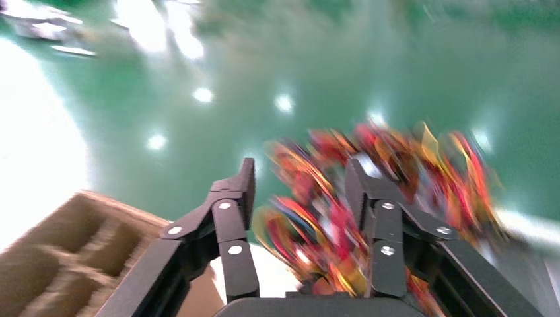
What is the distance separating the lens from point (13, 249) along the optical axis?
16.79 inches

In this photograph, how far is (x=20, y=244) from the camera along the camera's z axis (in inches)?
17.09

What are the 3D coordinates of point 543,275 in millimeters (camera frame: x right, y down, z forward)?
(472, 205, 515)

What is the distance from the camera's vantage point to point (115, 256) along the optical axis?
48.3 cm

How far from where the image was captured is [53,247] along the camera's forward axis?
1.541 ft

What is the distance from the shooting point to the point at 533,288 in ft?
1.640

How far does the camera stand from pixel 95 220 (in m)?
0.529

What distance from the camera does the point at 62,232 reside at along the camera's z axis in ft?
1.594

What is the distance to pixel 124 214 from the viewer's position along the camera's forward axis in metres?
0.498

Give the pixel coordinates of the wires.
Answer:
(331, 218)

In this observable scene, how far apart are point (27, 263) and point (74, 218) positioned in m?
0.087

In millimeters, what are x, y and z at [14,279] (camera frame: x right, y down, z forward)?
(-402, 176, 430)
